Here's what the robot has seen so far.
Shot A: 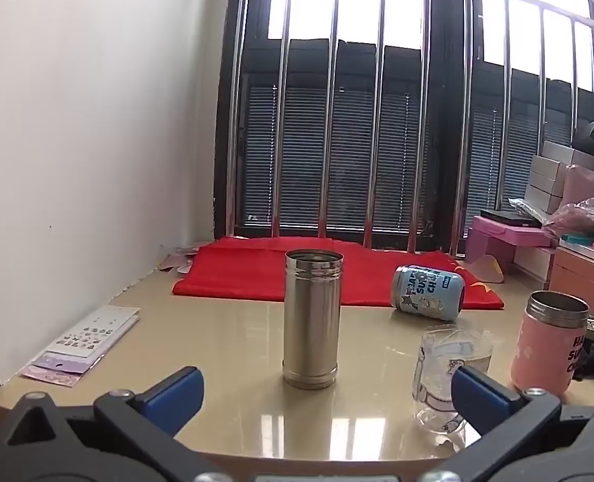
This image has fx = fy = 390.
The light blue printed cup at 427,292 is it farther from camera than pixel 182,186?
no
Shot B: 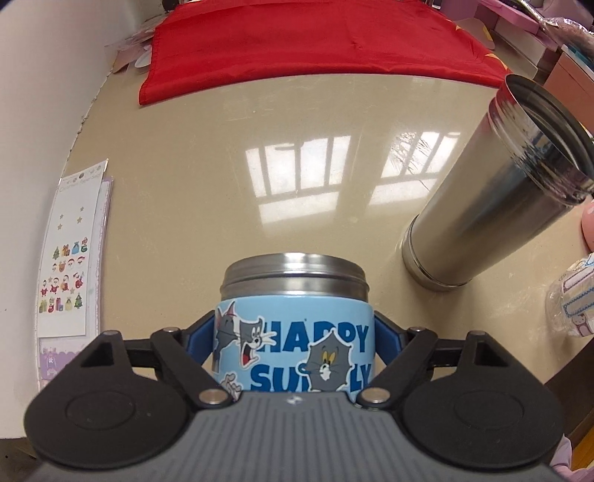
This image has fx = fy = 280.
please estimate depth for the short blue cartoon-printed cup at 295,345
around 10 centimeters
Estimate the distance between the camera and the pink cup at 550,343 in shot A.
around 35 centimeters
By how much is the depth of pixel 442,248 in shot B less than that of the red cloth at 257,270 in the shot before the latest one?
66 centimeters
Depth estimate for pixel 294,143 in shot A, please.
around 111 centimeters
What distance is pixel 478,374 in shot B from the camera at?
around 6 centimeters
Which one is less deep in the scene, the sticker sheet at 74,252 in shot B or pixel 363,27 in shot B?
the sticker sheet at 74,252 in shot B
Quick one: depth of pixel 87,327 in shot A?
around 53 centimeters
